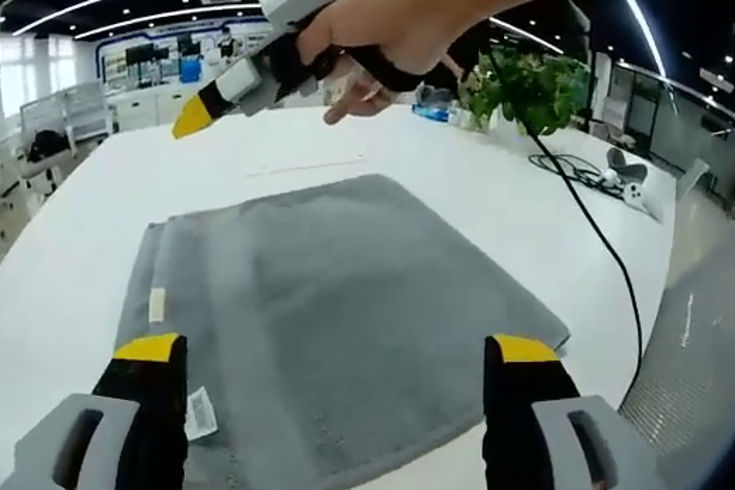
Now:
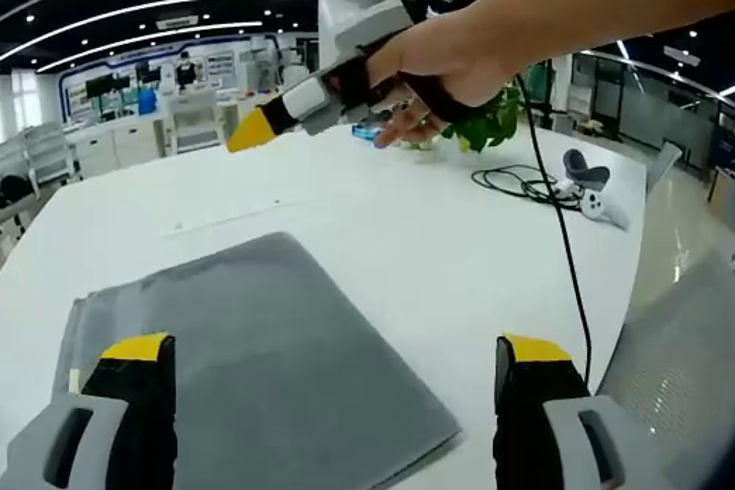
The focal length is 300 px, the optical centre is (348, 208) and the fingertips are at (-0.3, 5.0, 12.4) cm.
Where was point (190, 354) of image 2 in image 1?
[296, 274]
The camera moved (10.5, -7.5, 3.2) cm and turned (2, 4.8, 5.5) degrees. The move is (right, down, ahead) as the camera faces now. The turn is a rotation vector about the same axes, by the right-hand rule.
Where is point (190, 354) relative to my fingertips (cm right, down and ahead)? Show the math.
Match in image 1: (296, 274)
Lens distortion: too large to triangulate
Estimated depth ≈ 25.1 cm
Right of the camera ≈ -16.3 cm
Down from the camera ≈ 15.0 cm
Offset = (right, down, depth) - fingertips = (-16.3, 15.0, 25.1) - (-0.3, 5.0, 12.4) = (-16.0, 10.0, 12.7) cm
Between the fingers? no
